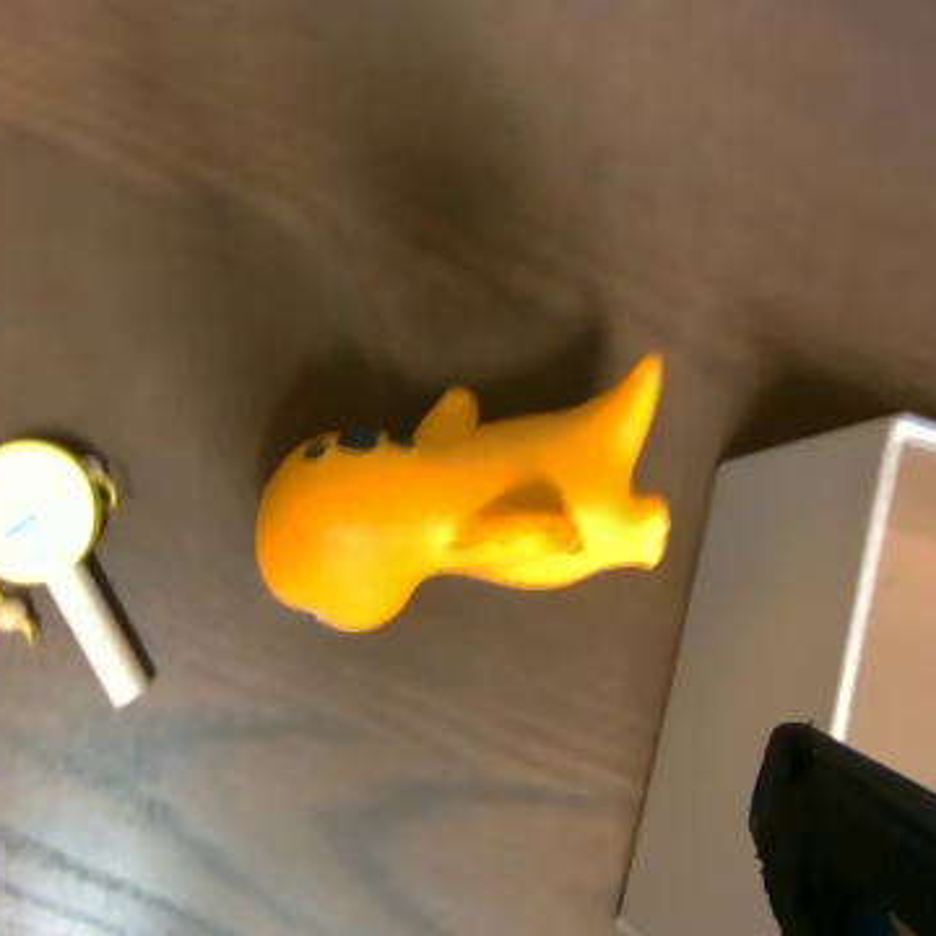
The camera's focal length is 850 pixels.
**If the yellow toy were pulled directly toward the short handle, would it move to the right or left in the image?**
left

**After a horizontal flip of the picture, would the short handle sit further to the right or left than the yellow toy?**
right

